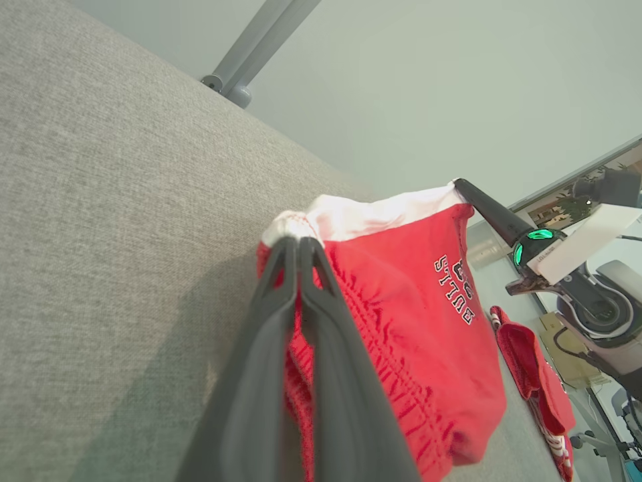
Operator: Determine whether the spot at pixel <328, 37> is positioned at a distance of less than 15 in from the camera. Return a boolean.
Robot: False
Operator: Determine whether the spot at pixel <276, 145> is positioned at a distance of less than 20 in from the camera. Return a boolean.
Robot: True
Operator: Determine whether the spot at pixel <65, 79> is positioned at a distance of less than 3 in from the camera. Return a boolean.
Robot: False
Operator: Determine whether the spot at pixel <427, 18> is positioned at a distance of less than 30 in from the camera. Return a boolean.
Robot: True
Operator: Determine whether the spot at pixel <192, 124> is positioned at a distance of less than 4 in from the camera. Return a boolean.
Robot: False
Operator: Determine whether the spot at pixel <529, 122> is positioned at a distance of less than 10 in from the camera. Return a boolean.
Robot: False
